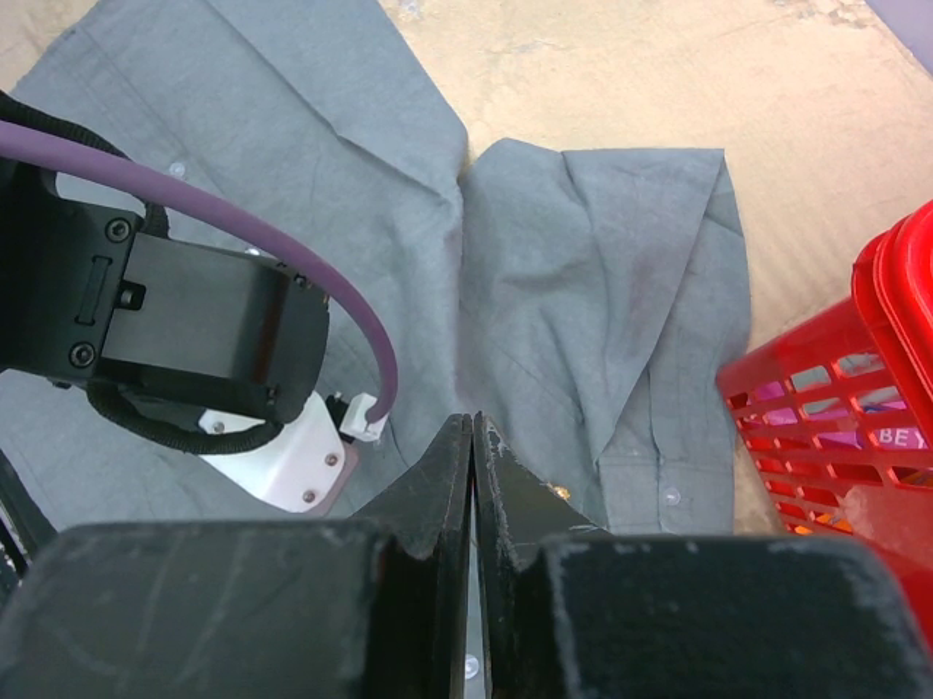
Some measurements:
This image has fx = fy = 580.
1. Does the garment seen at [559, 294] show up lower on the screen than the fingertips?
no
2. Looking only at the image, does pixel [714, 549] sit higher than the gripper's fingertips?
no
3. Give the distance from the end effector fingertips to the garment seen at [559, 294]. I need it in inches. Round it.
10 inches
